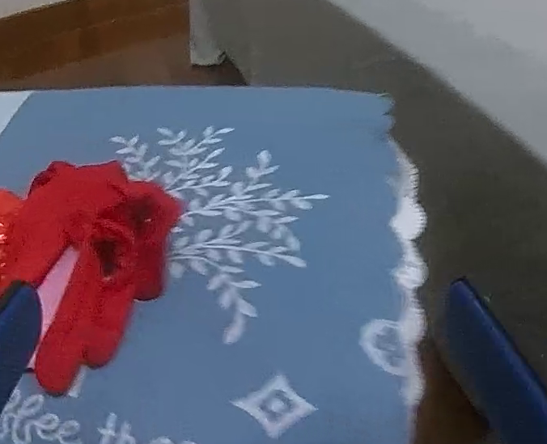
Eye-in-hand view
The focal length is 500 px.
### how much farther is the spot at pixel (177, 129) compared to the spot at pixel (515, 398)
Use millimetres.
288

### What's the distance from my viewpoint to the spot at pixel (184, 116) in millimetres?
379

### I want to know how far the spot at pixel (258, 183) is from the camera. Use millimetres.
319

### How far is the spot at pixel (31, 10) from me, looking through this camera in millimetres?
1788

